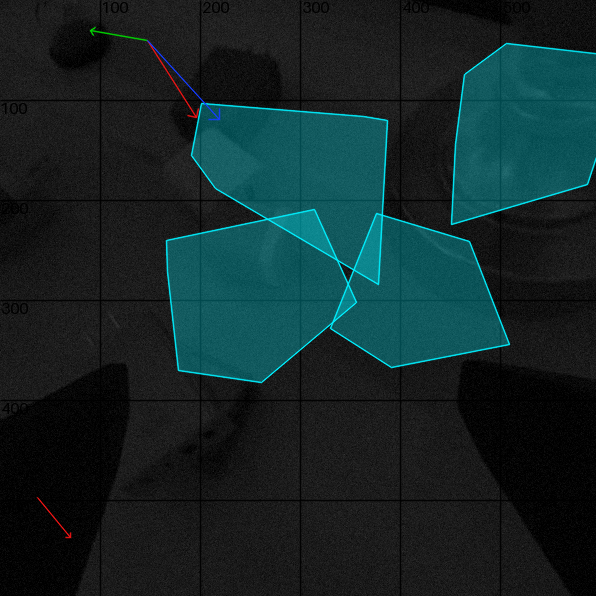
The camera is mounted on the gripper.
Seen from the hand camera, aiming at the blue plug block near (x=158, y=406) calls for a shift down.
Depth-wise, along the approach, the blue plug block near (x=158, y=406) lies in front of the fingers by 0.074 meters.
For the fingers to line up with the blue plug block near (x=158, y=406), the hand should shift 0.045 meters left.
